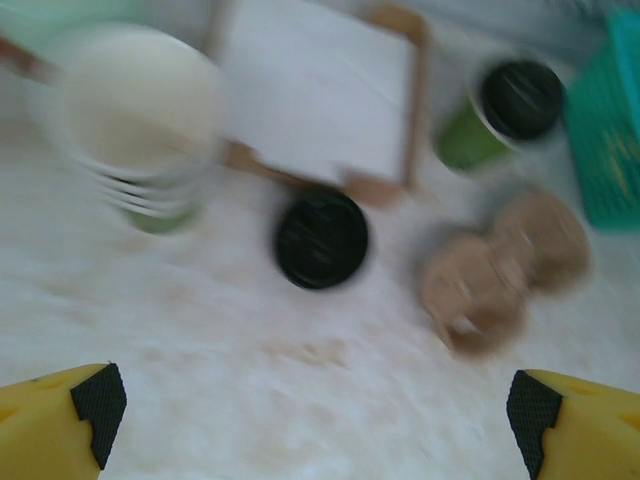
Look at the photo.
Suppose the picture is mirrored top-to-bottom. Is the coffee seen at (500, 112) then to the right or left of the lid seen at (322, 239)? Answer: right
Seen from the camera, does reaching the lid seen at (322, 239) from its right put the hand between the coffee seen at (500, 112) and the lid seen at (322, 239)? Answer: yes
